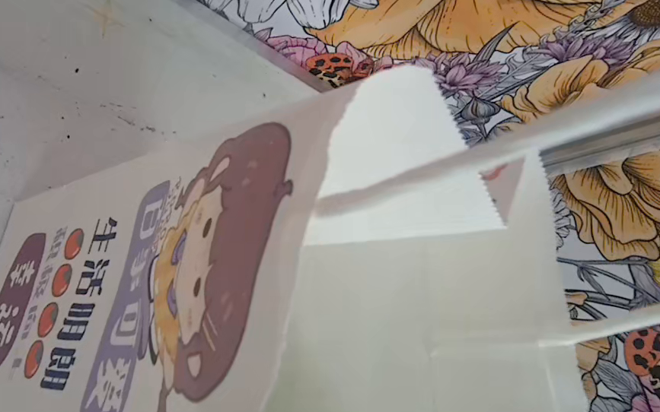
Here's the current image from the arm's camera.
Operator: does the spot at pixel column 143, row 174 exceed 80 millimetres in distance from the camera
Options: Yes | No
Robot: Yes
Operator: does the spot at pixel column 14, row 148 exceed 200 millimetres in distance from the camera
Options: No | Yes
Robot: Yes
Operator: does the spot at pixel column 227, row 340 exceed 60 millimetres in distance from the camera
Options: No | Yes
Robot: Yes
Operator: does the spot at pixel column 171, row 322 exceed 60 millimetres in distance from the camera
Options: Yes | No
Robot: Yes
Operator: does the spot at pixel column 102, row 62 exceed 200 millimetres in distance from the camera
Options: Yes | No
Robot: Yes
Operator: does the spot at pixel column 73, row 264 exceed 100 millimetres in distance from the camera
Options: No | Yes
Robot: Yes
